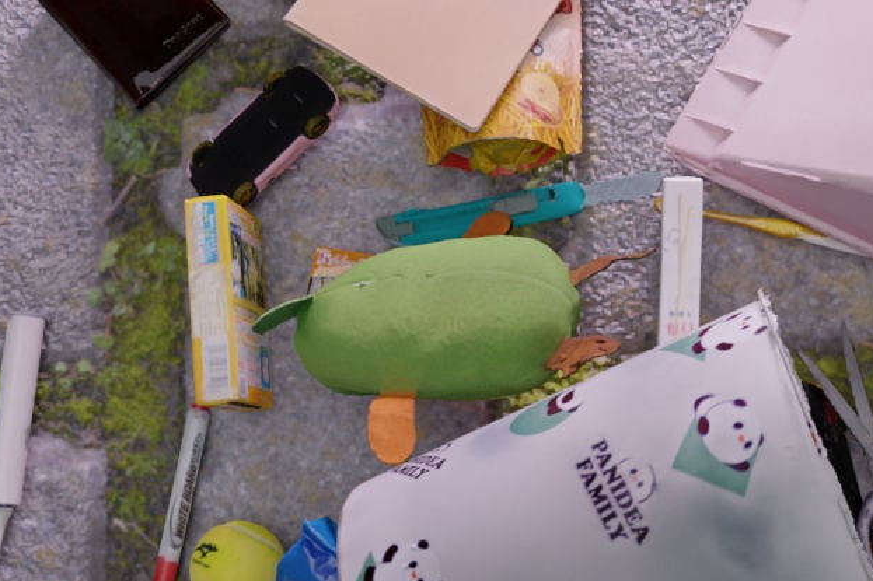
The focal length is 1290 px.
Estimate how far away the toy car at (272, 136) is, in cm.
92.0
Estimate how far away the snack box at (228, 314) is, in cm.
88.4
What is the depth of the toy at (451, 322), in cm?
80.8
